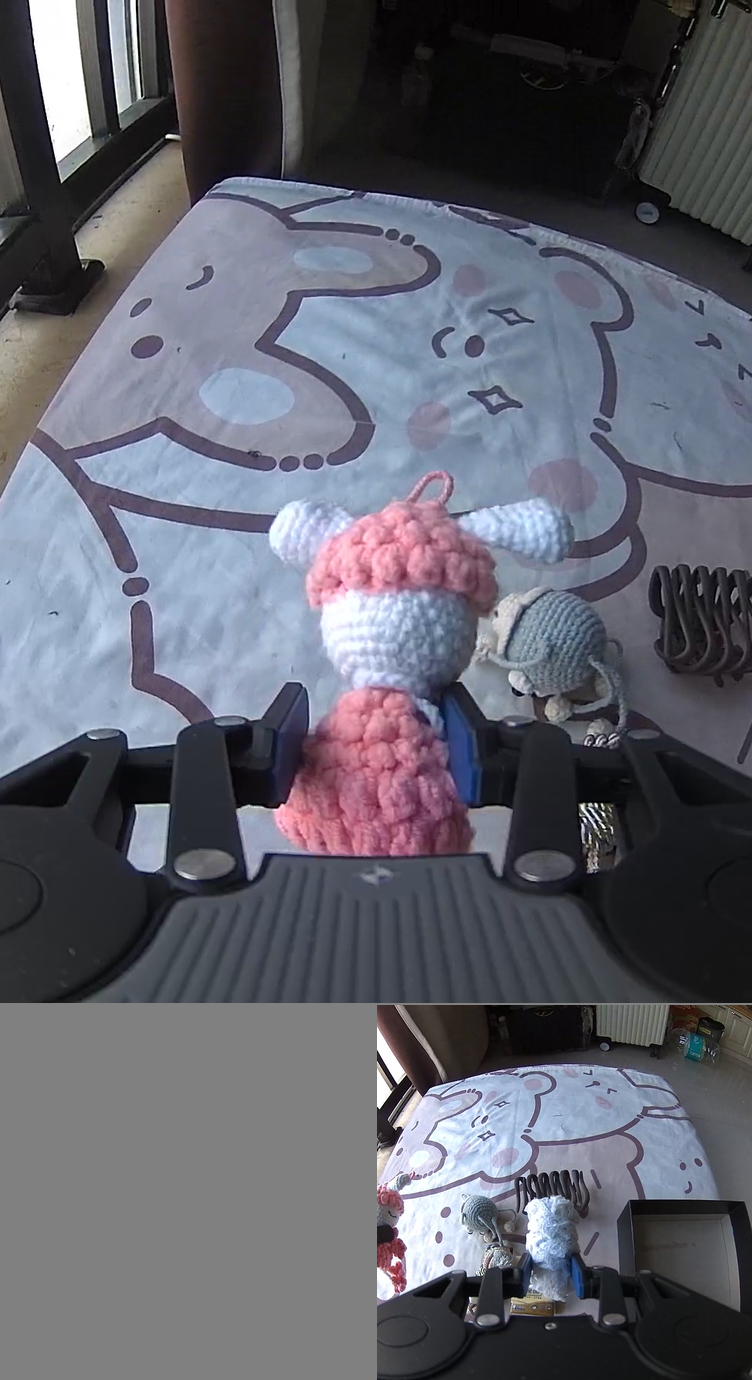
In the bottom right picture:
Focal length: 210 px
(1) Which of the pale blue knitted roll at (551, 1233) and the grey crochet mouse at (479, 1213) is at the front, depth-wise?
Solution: the pale blue knitted roll
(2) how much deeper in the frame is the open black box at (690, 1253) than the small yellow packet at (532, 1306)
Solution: 46 millimeters
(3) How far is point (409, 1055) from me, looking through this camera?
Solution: 370 millimeters
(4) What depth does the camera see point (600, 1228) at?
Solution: 290 millimeters
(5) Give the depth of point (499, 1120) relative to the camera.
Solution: 393 millimeters
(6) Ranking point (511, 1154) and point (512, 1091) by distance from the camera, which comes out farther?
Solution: point (512, 1091)
